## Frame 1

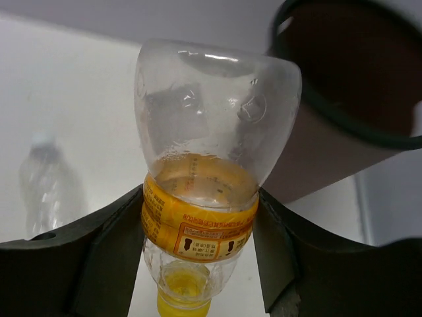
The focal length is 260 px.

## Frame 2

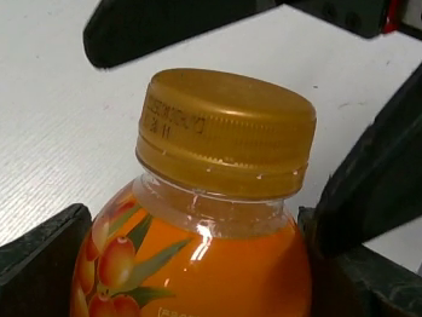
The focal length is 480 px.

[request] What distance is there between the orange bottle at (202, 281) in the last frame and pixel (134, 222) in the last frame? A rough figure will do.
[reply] 20 mm
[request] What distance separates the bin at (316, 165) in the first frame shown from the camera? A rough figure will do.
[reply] 270 mm
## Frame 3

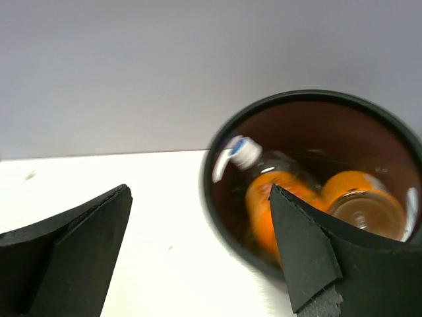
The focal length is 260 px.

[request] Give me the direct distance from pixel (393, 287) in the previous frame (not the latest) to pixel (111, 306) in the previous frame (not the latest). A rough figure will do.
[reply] 57 mm
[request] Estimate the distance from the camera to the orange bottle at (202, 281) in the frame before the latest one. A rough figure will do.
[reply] 98 mm
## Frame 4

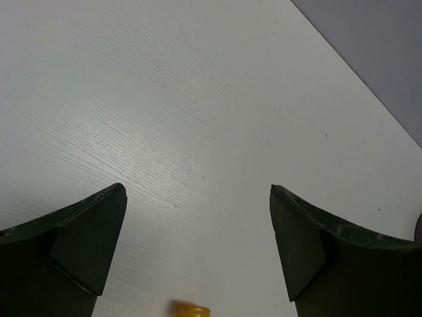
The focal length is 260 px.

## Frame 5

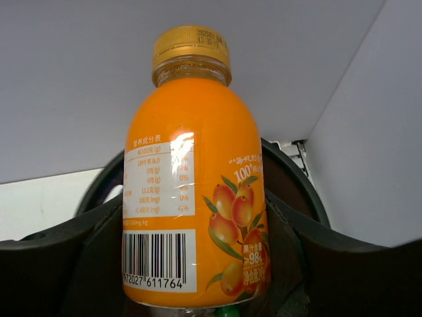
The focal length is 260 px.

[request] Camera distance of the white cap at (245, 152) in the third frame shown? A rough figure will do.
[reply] 287 mm
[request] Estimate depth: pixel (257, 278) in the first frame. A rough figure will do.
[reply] 382 mm
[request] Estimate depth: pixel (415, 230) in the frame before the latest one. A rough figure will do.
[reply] 579 mm
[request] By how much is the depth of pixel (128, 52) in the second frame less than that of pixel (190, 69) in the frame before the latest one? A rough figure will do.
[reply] 204 mm
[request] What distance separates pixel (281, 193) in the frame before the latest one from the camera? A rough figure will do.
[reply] 127 mm
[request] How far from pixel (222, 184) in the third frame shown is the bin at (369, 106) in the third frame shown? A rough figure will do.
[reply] 164 mm
